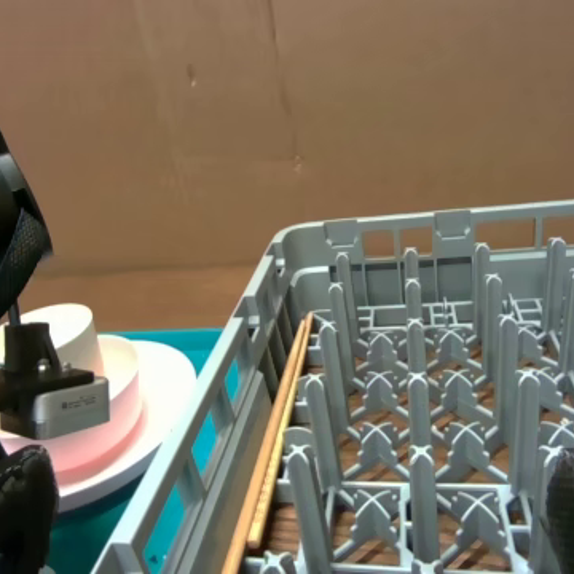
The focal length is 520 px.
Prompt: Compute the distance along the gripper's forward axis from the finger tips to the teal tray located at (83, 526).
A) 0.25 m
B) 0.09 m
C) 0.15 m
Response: C

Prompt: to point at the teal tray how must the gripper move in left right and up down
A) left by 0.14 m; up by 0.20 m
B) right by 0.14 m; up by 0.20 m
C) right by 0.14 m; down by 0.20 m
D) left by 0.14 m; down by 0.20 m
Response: D

